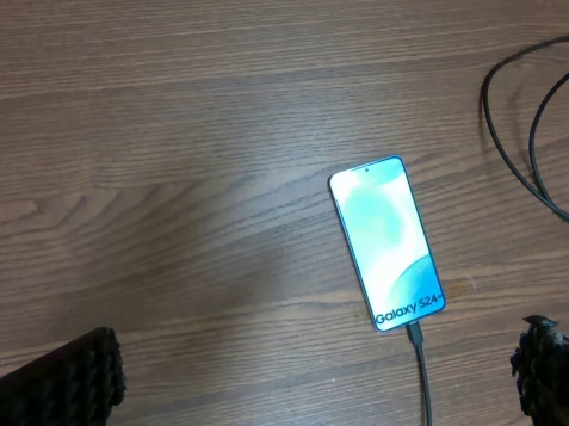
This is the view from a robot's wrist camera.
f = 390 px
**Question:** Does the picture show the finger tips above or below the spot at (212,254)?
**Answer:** below

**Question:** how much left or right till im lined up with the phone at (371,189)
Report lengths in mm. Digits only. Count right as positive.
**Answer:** 61

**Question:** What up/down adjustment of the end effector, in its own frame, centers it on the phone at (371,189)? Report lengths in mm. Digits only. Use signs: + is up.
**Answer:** -70

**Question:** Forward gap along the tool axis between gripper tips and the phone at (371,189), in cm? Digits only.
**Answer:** 27.0

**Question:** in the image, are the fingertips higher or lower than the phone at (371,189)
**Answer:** lower

